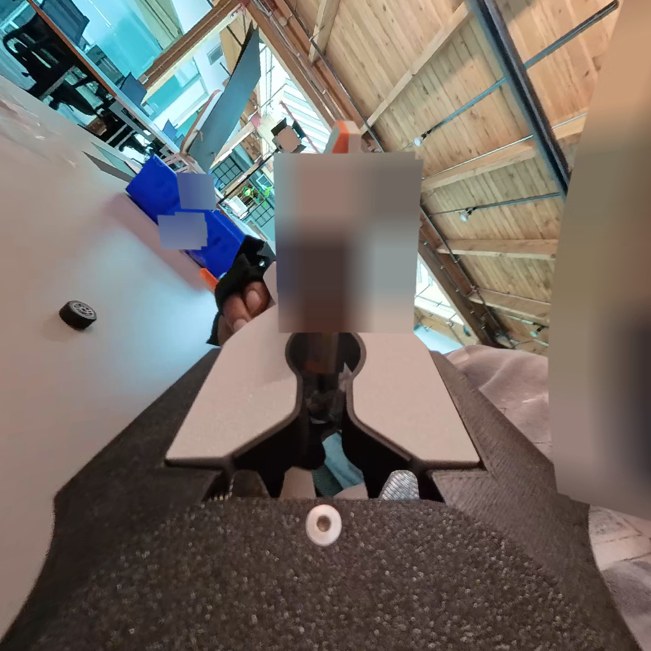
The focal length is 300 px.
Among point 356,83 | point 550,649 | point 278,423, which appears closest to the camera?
point 550,649

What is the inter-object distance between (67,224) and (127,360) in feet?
0.653

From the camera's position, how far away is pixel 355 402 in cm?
7.6

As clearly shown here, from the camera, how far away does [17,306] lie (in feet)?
0.634

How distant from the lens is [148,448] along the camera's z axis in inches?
2.55

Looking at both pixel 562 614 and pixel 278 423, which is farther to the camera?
pixel 278 423

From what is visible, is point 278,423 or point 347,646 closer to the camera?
point 347,646

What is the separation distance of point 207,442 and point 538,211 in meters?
4.335

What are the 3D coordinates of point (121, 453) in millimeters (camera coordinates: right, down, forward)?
(-43, 27, 64)

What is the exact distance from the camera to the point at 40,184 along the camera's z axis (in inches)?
13.43

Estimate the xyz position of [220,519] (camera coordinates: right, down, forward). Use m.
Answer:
(-0.017, 0.032, 0.050)

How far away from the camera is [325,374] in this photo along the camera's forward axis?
117 millimetres

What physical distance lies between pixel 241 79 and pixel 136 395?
3.978 ft

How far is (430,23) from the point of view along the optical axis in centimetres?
279.8

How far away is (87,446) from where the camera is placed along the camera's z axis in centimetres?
16.4

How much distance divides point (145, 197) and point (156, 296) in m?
0.412

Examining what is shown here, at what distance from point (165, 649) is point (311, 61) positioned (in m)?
6.057

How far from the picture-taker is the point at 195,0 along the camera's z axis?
4.910 metres

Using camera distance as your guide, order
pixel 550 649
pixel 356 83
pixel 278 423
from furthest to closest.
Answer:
pixel 356 83 → pixel 278 423 → pixel 550 649

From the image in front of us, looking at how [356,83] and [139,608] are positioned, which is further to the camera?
[356,83]

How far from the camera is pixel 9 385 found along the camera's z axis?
0.503ft

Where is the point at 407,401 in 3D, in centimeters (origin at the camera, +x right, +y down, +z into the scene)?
(2.1, 1.9, 7.7)
